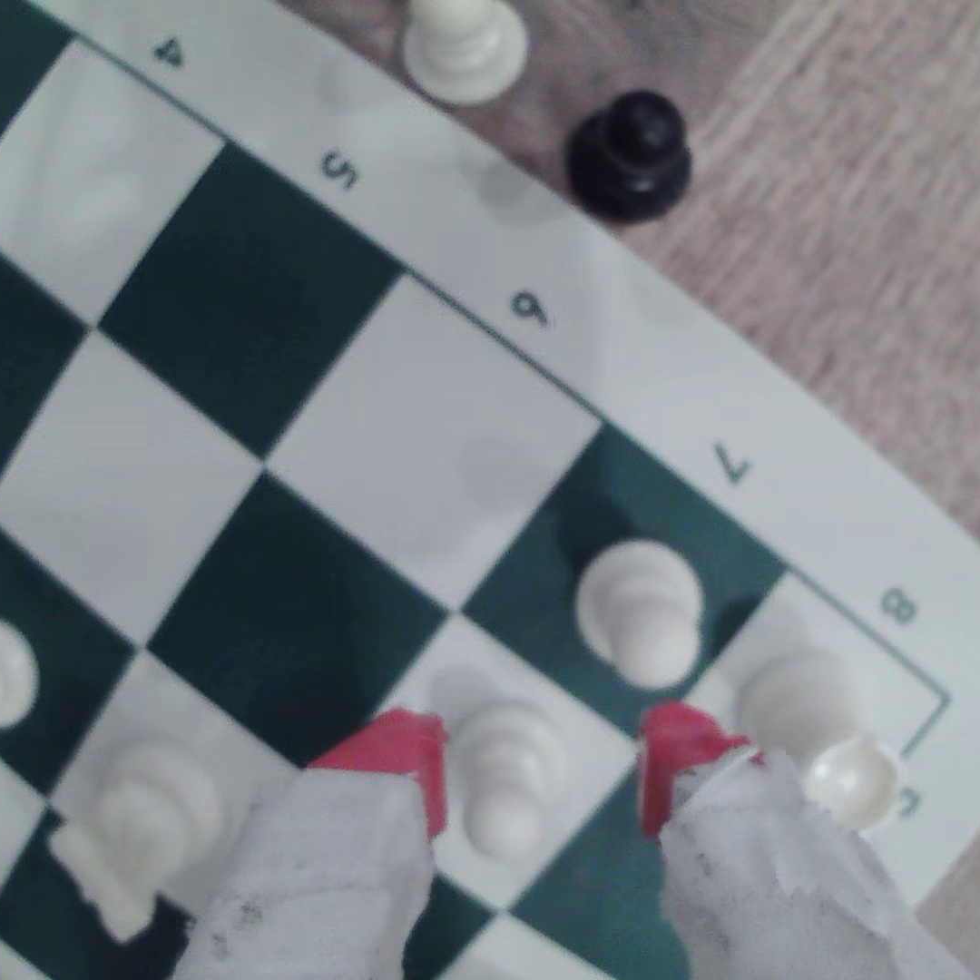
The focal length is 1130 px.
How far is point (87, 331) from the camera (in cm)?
16.5
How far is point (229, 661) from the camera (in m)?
0.17
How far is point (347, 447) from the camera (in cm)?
16.7
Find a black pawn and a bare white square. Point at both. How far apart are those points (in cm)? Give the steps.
Black pawn: at (629, 154), depth ≈ 13.7 cm
Bare white square: at (445, 424), depth ≈ 16.7 cm
Offset across the image ≈ 4.1 cm
Depth offset = 16.7 - 13.7 = 3.0 cm
Straight-line distance = √(offset across the image² + depth offset²) = √(4.1² + 3.0²) = 5.1 cm
